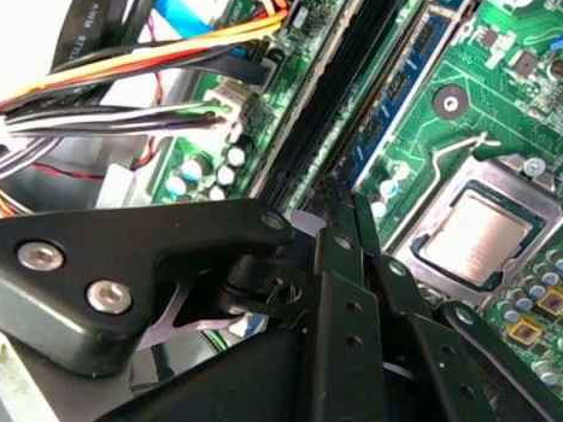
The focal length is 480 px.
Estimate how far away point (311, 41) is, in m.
0.156
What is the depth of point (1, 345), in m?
0.073
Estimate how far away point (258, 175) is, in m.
0.172
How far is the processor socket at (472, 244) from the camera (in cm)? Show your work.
True span ≈ 3.2 cm
Edge pixels: (453, 274), (497, 206)
Apparent span = √((497 − 453)² + (274 − 206)²) = 81 px
Depth = focal length × true span ÷ apparent span = 480 × 3.2 ÷ 81 = 19.0 cm
